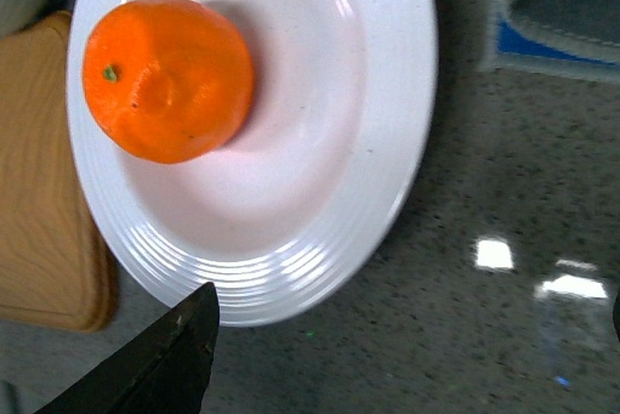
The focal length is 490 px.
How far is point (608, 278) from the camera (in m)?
0.169
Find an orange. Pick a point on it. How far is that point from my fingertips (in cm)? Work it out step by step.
Where the fingertips would meet: pixel (404, 295), depth ≈ 10.0 cm
Orange: pixel (168, 68), depth ≈ 19.6 cm
Ahead = object depth - fingertip depth = 19.6 - 10.0 = 9.6 cm
Right of the fingertips ≈ -8.9 cm
Down from the fingertips ≈ -7.1 cm
Straight-line distance = sqrt(ahead^2 + right^2 + down^2) = sqrt(9.6^2 + (-8.9)^2 + (-7.1)^2) = 14.9 cm
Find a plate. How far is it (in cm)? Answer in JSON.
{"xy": [276, 216], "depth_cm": 22.3}
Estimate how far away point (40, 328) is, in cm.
36.5
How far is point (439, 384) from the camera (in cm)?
20.4
